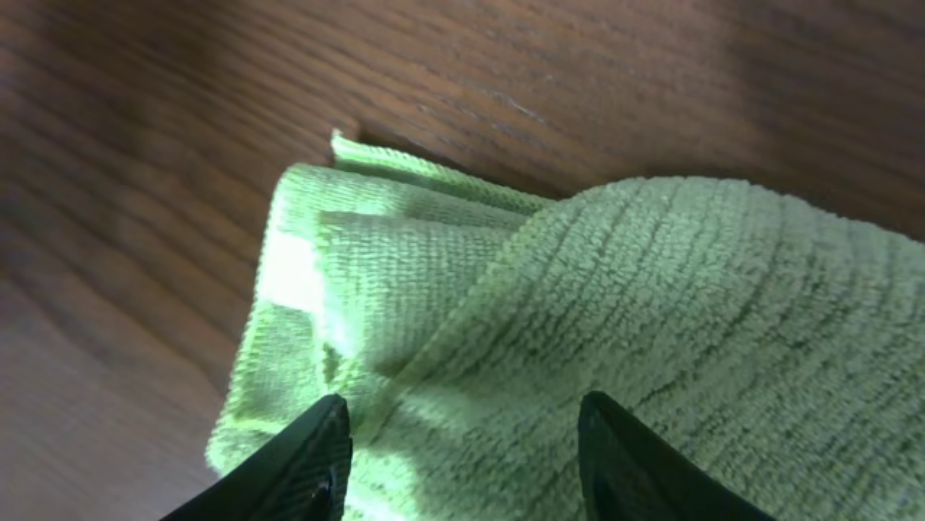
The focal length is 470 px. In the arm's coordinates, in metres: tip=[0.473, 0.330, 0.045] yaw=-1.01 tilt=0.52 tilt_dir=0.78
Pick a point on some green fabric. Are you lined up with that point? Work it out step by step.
Green fabric: pixel (464, 301)
Where the gripper would land: (468, 407)
Gap right in the image ≈ -0.001 m
Gap up in the image ≈ 0.027 m
Image right, in the arm's axes = (cos(yaw), sin(yaw)) = (cos(-1.01), sin(-1.01)) = (0.532, -0.847)
Image up, in the arm's axes = (-sin(yaw), cos(yaw)) = (0.847, 0.532)
Move = gap right · image right + gap up · image up = -0.001 · (0.532, -0.847) + 0.027 · (0.847, 0.532) = (0.022, 0.015) m
New position = tip + move = (0.473, 0.330) + (0.022, 0.015) = (0.495, 0.345) m
Length of the move = √(0.022² + 0.015²) = 0.027 m
Lined up (within 0.02 m)? 0.027 ≥ 0.02, so no
